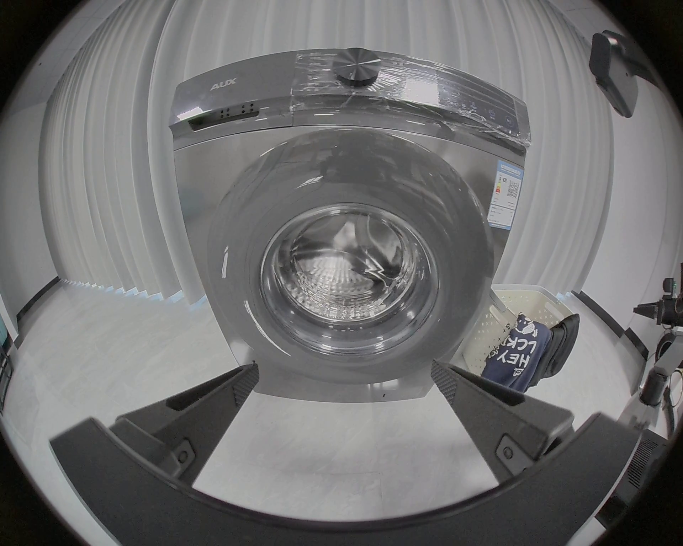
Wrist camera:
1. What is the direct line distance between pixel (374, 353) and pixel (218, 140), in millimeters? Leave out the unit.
469
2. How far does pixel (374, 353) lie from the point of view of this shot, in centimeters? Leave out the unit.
36.9
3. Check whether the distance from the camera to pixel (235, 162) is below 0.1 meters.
Nope.
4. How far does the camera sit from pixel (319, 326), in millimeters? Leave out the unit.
411
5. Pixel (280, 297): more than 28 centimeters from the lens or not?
Yep.
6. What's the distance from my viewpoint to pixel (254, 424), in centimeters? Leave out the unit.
45.2
